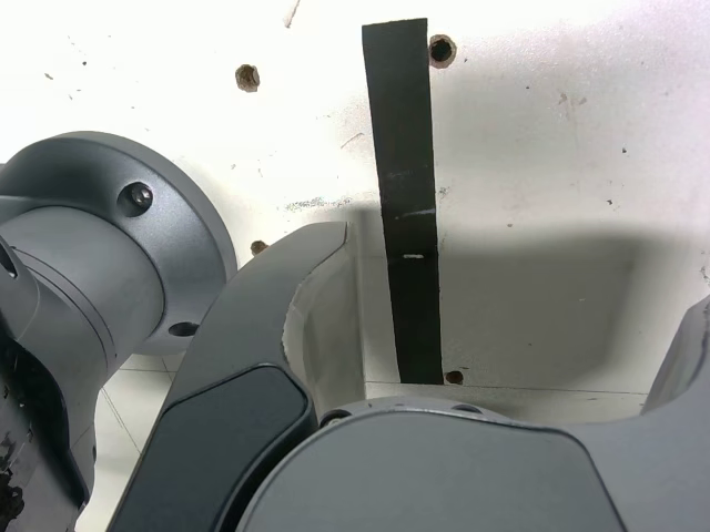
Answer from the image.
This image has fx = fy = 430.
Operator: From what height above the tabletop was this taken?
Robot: 150 mm
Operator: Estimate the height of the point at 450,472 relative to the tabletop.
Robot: 116 mm
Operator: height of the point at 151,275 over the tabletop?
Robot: 23 mm
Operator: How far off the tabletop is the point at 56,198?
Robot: 19 mm
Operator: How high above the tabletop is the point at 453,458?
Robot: 114 mm
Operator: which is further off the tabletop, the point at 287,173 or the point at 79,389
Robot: The point at 79,389
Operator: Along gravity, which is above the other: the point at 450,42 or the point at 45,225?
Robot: The point at 45,225
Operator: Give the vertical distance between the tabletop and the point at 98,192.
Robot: 17 mm
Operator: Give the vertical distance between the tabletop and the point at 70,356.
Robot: 70 mm
